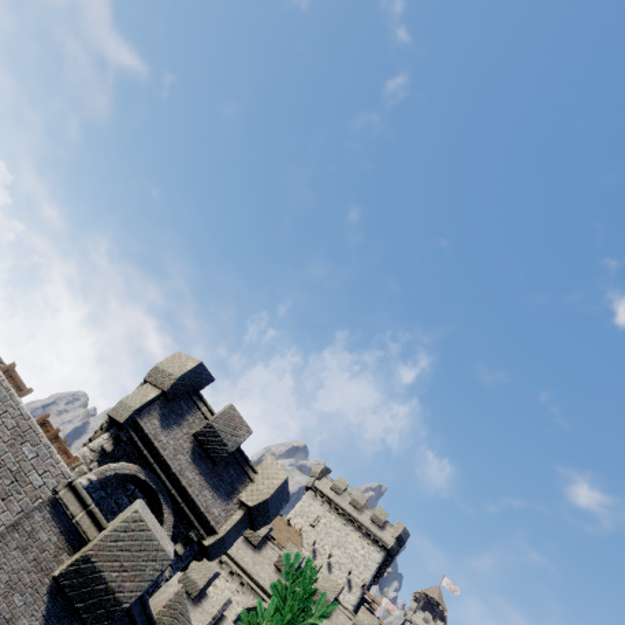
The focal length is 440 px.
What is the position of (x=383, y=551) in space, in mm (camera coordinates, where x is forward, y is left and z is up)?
(45515, -6866, -24413)

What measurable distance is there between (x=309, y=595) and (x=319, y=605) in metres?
0.29

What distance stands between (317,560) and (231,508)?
3364 centimetres

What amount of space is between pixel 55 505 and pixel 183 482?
605 cm

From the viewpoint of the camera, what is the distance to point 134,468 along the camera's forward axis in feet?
45.1

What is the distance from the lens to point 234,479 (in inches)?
605

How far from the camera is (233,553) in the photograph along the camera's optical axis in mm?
30168

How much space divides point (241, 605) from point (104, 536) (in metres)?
24.7

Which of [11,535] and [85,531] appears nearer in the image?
[11,535]

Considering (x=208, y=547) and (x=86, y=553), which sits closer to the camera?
(x=86, y=553)

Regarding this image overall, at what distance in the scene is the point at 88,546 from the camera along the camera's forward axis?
8156mm

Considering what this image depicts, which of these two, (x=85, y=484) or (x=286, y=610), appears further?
(x=85, y=484)

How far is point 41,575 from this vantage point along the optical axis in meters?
7.93

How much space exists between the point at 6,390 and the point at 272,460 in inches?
396

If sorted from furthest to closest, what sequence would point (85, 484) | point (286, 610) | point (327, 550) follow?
point (327, 550)
point (85, 484)
point (286, 610)

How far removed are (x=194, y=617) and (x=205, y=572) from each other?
7.15 ft

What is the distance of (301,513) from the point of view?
4665cm

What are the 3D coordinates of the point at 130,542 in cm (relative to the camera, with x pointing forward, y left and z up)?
(850, 373, -466)

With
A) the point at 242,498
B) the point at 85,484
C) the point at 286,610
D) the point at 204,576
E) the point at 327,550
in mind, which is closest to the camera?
the point at 286,610

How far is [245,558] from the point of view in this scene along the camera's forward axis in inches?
1184

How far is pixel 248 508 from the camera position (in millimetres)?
14906

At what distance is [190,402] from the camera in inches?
616

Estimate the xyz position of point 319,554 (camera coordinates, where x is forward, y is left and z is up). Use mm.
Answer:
(43768, -351, -24120)
